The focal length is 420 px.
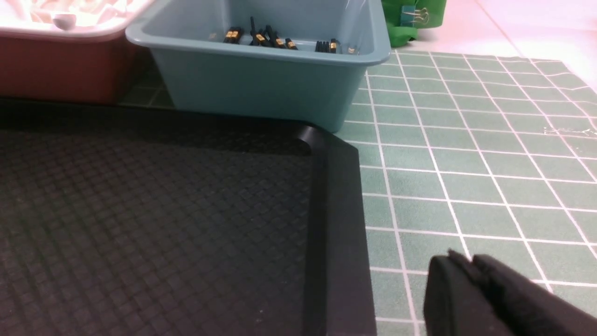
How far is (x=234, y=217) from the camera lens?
30.8 cm

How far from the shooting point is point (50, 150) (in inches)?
14.48

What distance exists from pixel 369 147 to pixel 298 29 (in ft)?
0.915

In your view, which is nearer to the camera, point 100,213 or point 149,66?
point 100,213

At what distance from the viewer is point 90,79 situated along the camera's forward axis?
0.403 m

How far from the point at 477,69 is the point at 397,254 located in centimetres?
40.2

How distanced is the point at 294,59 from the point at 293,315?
7.95 inches

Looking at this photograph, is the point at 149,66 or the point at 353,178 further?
the point at 149,66

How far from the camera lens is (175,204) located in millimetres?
317

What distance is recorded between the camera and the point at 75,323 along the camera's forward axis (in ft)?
0.758

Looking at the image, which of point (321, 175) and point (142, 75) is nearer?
point (321, 175)

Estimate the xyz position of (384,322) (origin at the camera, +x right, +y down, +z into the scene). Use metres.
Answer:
(0.045, 0.086, 0.249)

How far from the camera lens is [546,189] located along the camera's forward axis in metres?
0.368

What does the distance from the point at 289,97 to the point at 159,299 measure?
21.5cm

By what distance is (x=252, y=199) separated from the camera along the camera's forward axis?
32.5cm

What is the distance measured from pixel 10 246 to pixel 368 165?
0.277 metres

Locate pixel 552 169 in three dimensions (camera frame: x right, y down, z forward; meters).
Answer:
(0.227, -0.006, 0.394)

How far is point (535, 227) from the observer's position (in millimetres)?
326

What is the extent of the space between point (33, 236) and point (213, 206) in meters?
0.119

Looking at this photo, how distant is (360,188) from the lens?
31.7cm

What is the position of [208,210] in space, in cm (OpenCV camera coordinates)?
(-7.3, 2.6, 31.2)
